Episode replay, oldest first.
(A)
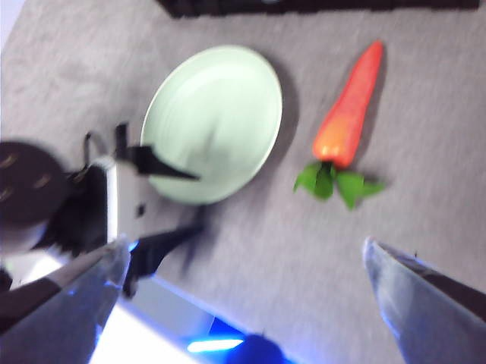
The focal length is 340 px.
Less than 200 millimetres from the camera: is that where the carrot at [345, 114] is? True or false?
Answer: False.
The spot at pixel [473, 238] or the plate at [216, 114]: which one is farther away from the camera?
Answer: plate at [216, 114]
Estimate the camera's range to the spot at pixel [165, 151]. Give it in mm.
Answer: 464
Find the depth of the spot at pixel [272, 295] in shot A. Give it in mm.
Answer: 352
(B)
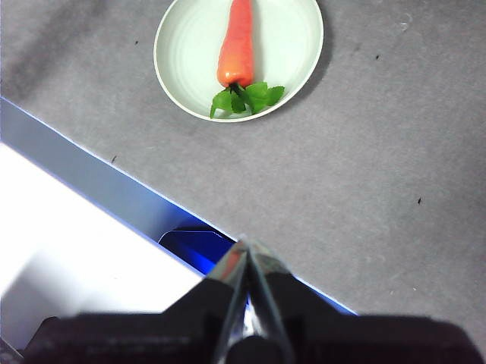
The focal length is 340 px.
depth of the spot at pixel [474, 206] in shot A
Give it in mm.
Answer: 294
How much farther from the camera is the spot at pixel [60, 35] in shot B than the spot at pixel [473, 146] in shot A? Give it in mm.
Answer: 171
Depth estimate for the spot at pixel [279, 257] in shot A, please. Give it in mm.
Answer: 359
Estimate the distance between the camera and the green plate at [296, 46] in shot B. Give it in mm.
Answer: 400
